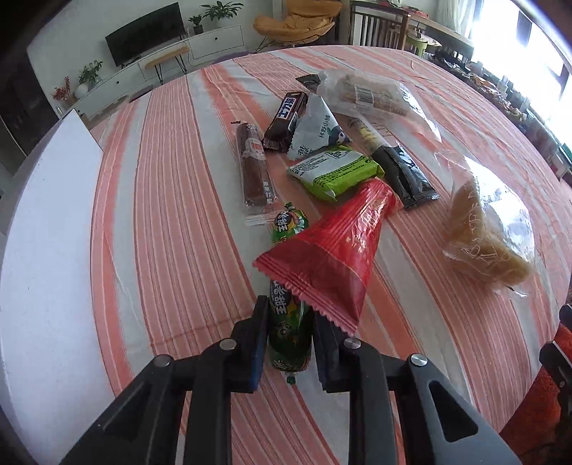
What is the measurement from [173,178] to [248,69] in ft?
0.923

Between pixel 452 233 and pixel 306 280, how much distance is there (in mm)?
133

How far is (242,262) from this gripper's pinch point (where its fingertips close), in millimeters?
41

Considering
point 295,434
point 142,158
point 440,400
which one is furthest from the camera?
point 142,158

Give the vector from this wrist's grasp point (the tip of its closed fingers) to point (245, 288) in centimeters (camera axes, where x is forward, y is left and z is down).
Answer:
(0.5, 2.7, -0.8)

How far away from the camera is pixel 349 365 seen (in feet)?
0.230

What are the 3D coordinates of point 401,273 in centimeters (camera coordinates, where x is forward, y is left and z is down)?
(13.5, -7.6, 1.9)

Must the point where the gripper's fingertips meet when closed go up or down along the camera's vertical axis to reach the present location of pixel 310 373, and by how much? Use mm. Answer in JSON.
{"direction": "down", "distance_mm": 39}

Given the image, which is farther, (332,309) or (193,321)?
(193,321)

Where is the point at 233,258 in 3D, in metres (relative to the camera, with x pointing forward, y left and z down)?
(0.145, 0.037, 0.008)

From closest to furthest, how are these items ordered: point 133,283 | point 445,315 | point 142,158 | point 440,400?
point 440,400, point 445,315, point 133,283, point 142,158

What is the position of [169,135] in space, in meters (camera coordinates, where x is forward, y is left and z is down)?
(0.218, 0.147, -0.137)

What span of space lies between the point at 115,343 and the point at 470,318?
0.881ft

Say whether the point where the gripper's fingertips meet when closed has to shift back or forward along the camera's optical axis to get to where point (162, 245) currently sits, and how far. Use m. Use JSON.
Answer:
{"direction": "forward", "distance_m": 0.021}

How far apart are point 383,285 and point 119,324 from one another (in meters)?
0.195

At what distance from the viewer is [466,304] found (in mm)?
120

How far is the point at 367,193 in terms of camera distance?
12.1 cm

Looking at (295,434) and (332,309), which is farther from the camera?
(295,434)

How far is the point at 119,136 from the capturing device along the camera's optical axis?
0.795 feet

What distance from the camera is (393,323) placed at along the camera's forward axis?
4.77 inches

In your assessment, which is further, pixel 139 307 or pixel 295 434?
pixel 139 307

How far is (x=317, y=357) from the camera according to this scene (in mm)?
80

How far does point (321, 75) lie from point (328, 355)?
0.278m

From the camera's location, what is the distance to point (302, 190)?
0.167m

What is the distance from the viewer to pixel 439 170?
6.93 inches

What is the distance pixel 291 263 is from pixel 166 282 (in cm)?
10.7

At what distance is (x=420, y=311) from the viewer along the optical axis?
0.123 meters
